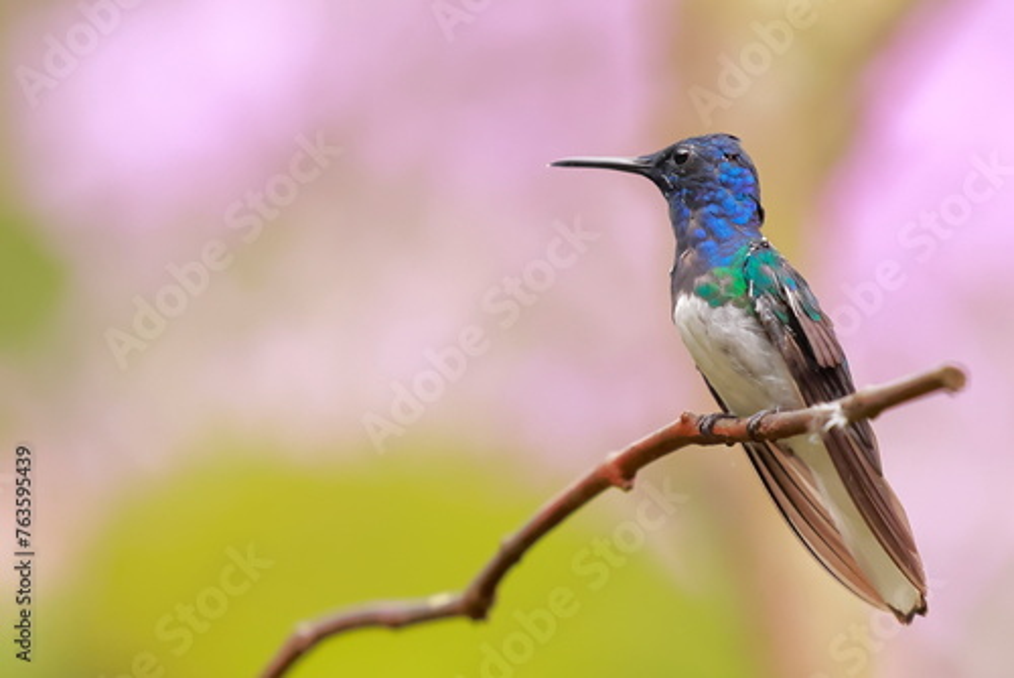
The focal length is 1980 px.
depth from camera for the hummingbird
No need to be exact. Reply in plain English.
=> From where the picture was taken, the hummingbird is about 35 centimetres away.
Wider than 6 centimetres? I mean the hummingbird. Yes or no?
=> no
